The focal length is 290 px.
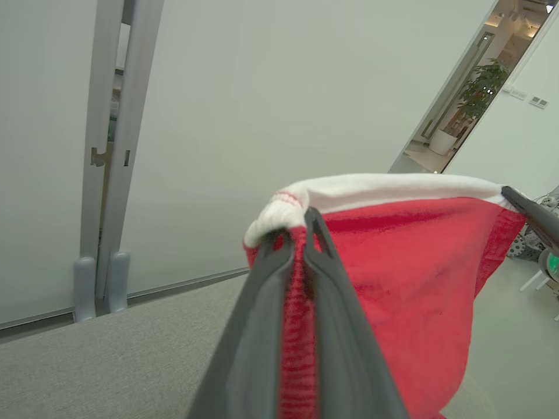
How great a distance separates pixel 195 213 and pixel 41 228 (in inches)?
12.04

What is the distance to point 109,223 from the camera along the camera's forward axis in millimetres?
608

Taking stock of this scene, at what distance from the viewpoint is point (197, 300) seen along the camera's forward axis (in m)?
0.484

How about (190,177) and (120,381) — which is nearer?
(120,381)

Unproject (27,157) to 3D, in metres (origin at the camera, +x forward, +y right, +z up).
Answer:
(0.445, -0.399, 0.083)

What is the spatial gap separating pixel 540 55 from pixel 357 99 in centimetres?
391.8

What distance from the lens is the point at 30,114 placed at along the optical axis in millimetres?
413

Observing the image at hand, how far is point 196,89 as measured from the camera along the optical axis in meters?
0.531

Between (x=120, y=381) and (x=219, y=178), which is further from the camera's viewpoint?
(x=219, y=178)

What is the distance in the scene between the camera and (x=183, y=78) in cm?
50.5

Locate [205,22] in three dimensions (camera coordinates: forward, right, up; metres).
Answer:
(0.467, -0.124, 0.317)

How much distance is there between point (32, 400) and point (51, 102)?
0.392 m

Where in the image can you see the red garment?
[411, 273]

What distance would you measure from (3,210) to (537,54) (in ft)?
15.566

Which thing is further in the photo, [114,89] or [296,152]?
[296,152]

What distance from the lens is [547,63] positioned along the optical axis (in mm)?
2941

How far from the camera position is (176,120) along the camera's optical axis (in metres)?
0.546

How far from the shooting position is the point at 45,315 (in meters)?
0.652
